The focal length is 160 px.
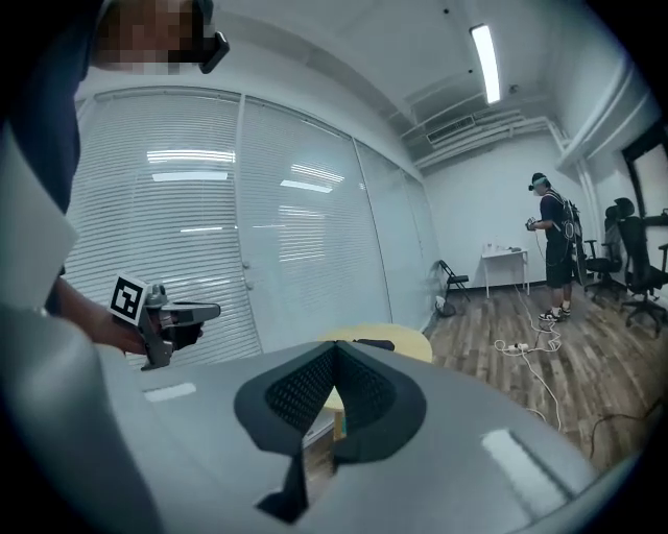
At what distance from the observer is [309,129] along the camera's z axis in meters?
1.10

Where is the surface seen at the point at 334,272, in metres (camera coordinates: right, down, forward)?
(-0.003, 0.054, 1.082)

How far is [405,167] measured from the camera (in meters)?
2.24

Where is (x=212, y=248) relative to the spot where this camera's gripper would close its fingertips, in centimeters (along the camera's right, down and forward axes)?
(-57.0, -12.9, 52.6)

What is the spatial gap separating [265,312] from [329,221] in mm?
730

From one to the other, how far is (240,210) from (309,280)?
0.55 meters

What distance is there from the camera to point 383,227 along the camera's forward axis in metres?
1.55

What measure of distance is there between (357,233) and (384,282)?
540 mm

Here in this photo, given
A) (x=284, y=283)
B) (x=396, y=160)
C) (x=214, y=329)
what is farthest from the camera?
(x=396, y=160)

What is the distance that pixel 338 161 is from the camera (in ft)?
4.16

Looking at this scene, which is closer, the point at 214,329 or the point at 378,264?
the point at 214,329

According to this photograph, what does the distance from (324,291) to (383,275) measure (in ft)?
2.28

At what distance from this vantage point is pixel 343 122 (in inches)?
53.87

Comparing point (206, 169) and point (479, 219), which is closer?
point (206, 169)

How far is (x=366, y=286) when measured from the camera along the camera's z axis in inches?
50.34

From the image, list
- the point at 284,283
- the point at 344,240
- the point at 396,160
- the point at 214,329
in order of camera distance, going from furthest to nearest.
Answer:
the point at 396,160, the point at 344,240, the point at 284,283, the point at 214,329

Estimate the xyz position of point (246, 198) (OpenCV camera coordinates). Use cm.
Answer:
(-47.9, -36.1, 75.7)

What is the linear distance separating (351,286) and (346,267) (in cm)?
14.7

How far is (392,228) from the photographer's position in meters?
1.67

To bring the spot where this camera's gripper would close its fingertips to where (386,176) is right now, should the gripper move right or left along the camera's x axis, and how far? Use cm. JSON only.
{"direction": "right", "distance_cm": 65.3}

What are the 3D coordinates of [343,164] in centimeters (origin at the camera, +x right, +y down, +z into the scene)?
(8.1, -92.4, 130.3)

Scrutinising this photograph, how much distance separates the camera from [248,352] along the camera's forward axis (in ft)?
2.19

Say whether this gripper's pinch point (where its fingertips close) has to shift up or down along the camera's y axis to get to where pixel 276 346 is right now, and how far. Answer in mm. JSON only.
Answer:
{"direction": "down", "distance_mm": 385}

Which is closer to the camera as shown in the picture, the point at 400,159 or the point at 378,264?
the point at 378,264

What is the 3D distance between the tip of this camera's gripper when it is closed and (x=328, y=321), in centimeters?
94.3

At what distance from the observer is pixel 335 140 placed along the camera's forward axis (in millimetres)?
1285

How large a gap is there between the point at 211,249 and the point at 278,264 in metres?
0.34
